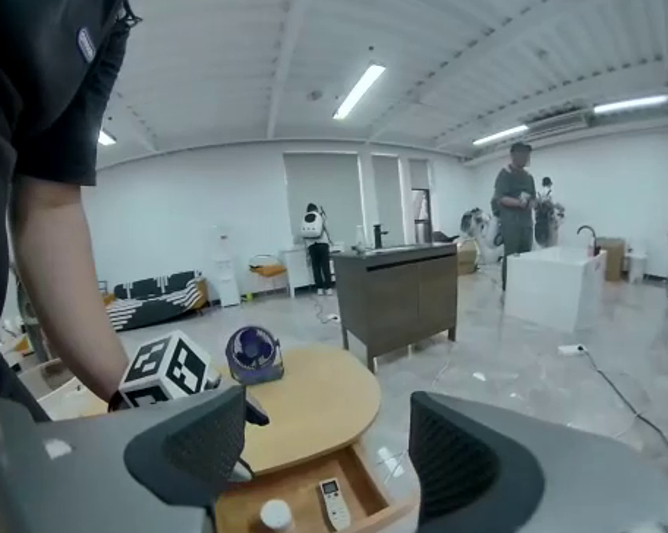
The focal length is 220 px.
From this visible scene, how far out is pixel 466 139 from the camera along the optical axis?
13.328ft

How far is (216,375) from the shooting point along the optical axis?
23.2 centimetres

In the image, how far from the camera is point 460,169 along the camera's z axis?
498.5 cm

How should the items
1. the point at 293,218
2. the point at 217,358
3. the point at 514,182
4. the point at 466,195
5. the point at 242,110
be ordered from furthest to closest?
the point at 466,195 > the point at 293,218 > the point at 242,110 > the point at 514,182 > the point at 217,358

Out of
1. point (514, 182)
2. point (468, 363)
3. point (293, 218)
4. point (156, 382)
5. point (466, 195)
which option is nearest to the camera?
point (156, 382)

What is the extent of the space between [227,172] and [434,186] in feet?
14.16

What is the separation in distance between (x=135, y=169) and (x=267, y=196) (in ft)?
7.70

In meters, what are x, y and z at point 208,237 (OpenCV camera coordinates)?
(-2.041, -0.491, 3.342)

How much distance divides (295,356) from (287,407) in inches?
10.64

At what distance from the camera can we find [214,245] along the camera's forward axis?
3.24m

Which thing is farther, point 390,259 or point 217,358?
point 217,358

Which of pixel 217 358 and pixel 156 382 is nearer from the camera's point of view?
pixel 156 382

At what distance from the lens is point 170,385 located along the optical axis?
0.514 ft

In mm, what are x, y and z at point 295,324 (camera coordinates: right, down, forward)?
(-417, 618, 2299)

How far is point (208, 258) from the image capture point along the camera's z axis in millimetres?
3361

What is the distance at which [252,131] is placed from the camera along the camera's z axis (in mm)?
3287

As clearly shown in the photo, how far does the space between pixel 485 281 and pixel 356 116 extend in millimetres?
3401

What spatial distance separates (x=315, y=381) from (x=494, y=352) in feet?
4.52

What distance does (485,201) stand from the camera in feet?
15.63

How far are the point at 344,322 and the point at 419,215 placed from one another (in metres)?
4.25

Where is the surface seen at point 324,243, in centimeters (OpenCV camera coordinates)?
(-14.2, -34.3, 331.1)

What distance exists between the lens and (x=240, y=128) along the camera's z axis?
3.19 m
